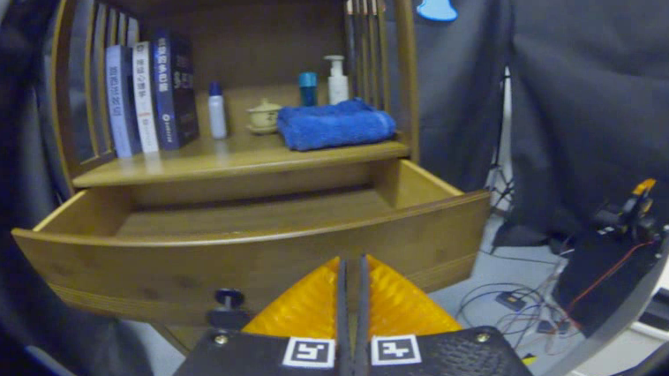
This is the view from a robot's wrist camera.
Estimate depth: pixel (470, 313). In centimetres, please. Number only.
88.0
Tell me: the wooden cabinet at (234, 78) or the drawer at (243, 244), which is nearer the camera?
drawer
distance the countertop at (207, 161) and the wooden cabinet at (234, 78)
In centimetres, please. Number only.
35.7
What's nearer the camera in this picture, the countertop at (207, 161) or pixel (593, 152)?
countertop at (207, 161)
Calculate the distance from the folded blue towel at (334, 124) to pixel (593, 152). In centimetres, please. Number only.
95.9
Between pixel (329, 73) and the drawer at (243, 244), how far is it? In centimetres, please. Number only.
61.8
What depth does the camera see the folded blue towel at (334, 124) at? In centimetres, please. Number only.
42.8
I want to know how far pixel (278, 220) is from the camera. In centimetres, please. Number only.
47.4
